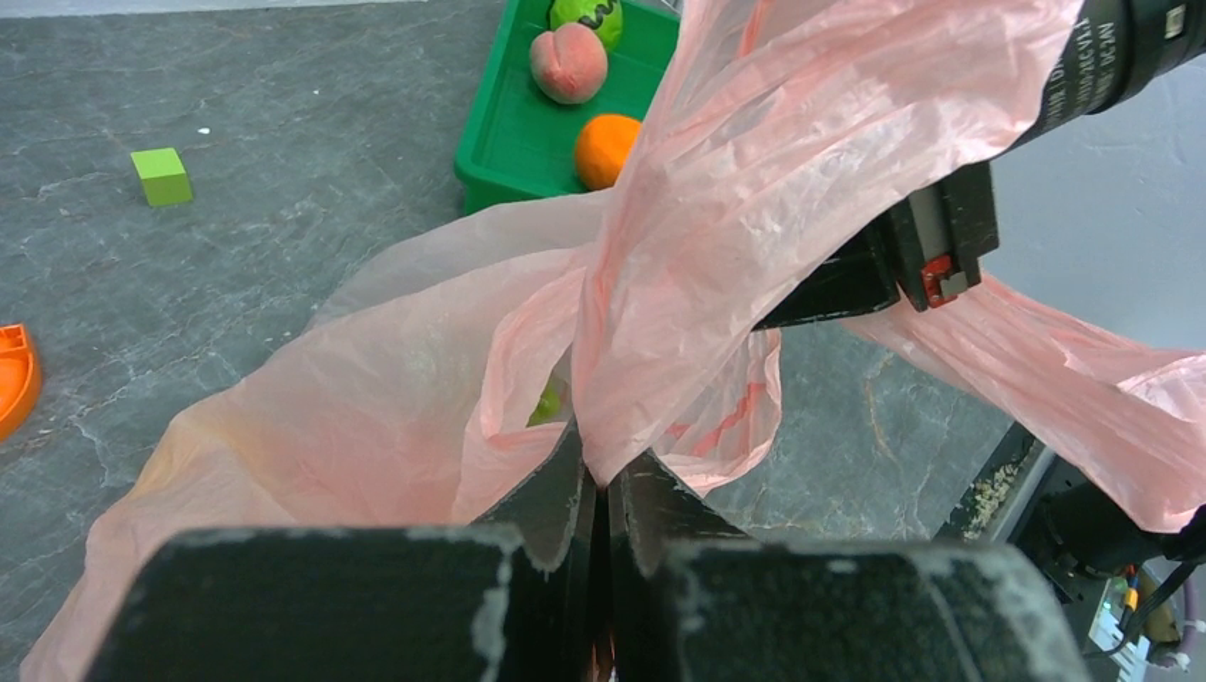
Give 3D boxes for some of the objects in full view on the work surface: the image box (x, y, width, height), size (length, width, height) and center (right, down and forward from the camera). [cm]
green cube: [131, 148, 61, 58]; [2.5, 2.4, 2.4]; [-28.3, -10.4, 39.9] cm

